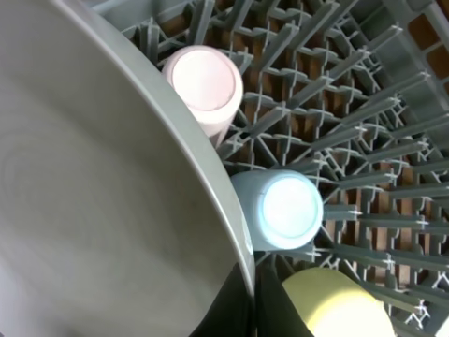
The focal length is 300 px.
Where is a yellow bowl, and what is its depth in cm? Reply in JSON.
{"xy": [334, 307], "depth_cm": 23.7}
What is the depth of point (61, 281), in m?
0.140
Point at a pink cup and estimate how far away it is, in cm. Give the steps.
Location: (203, 79)
Edges: (183, 48), (233, 117)
Span in pixels = √((233 − 183)² + (117 − 48)²) = 85 px
Physical span ≈ 5.9 cm
Depth = focal length × physical span ÷ span in pixels = 300 × 5.9 ÷ 85 = 20.8 cm
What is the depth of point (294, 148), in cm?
34.0
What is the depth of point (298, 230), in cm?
22.0
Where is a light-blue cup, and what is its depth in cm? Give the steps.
Location: (287, 208)
Edges: (270, 170), (295, 248)
Span in pixels = √((295 − 270)² + (248 − 170)²) = 82 px
Physical span ≈ 5.9 cm
Depth = focal length × physical span ÷ span in pixels = 300 × 5.9 ÷ 82 = 21.6 cm
